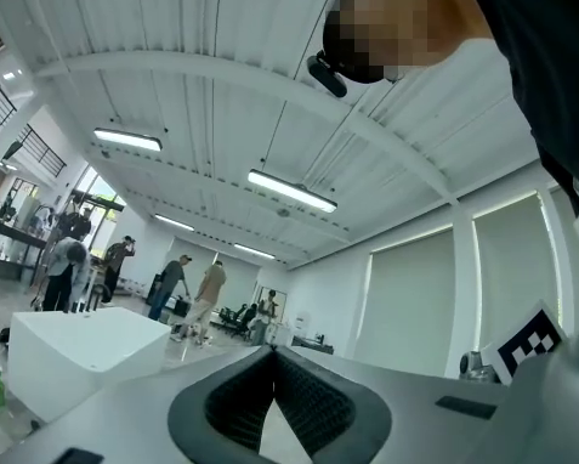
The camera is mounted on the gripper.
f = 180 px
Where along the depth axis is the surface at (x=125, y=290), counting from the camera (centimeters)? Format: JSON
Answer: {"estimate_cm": 415.3}
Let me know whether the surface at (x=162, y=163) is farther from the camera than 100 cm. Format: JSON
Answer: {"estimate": true}
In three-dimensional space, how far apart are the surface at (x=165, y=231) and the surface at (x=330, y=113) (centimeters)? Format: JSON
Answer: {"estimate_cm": 523.2}
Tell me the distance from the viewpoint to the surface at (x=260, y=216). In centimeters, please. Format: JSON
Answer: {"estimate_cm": 383.2}
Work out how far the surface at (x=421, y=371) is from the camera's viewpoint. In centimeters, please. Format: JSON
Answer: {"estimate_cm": 152.4}
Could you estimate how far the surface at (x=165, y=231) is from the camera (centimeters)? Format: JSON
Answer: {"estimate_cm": 472.3}
